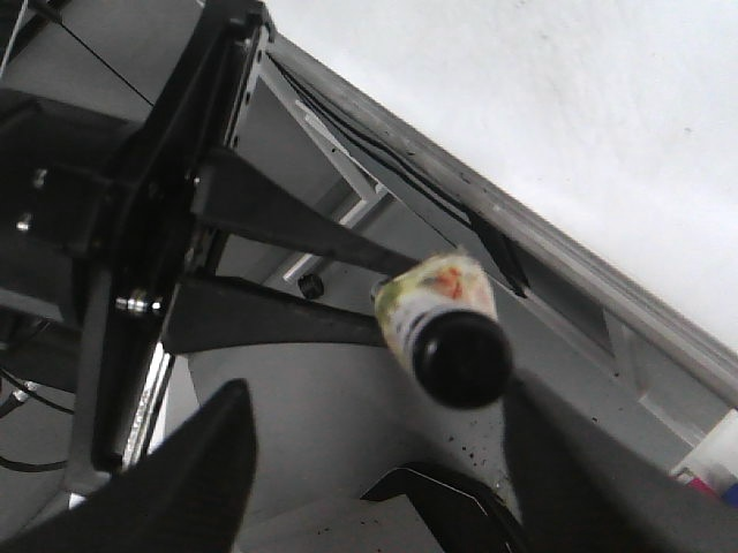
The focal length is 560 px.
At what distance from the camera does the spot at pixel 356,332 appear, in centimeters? 17.7cm.
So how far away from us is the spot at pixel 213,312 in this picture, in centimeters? 17.1cm.
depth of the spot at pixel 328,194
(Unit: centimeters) 133.4cm.
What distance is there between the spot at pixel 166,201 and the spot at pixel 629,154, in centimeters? 17.8cm.
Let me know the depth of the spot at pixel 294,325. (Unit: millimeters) 175mm.
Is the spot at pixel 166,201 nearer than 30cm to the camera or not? Yes.
